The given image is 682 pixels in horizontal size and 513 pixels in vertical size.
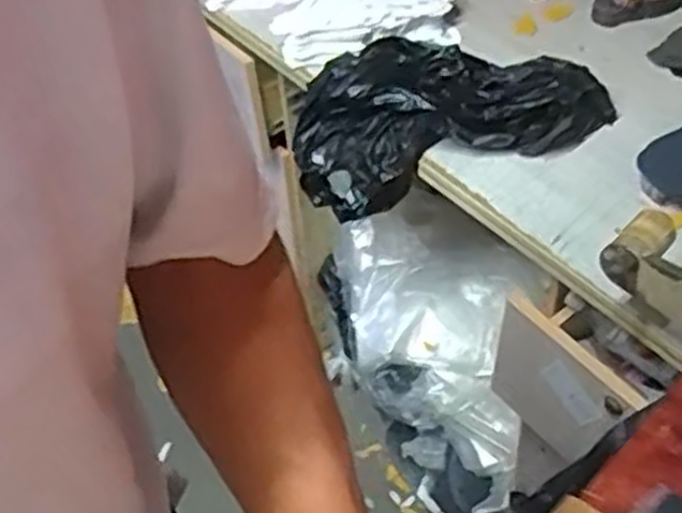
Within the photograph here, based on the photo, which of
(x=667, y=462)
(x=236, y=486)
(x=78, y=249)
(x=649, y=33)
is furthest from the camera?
(x=649, y=33)

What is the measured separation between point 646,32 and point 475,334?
49.5 cm

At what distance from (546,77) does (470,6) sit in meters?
0.31

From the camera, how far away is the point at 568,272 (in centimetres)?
86.6

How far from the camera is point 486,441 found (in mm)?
1265

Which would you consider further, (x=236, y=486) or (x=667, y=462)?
(x=667, y=462)

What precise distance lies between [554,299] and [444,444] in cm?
56.2

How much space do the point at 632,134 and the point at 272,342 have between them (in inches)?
27.75

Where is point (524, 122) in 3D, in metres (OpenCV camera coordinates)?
(0.205, -0.148, 0.947)

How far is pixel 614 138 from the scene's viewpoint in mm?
996

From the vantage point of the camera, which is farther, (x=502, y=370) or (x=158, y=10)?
(x=502, y=370)

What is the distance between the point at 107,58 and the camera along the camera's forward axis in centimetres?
30.7

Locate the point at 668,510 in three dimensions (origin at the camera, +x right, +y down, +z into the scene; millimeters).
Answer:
(204, 158, 521)

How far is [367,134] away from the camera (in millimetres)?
1038

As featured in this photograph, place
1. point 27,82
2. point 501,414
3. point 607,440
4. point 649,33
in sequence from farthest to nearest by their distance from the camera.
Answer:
point 501,414, point 649,33, point 607,440, point 27,82

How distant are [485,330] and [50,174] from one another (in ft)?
3.50

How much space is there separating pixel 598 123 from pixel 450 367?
467mm

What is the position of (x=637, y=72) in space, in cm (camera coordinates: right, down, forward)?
(37.8, -23.4, 107.7)

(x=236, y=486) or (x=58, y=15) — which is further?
(x=236, y=486)

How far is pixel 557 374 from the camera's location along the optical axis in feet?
2.85

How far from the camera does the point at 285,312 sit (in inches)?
17.00

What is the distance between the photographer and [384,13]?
113.4 cm

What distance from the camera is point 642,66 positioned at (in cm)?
108.6
